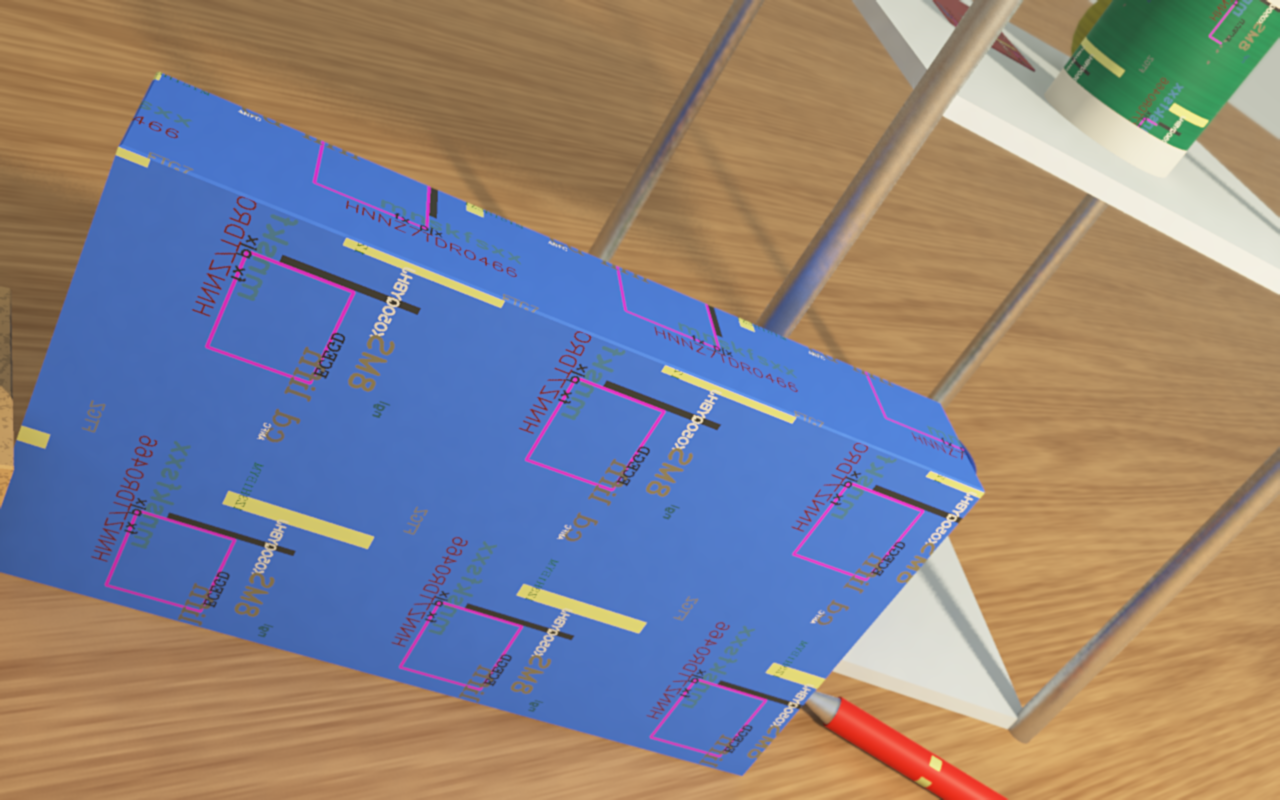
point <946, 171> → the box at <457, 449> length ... 134.2 centimetres
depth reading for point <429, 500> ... 47.5 centimetres
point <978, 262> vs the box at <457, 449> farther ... Point <978, 262>
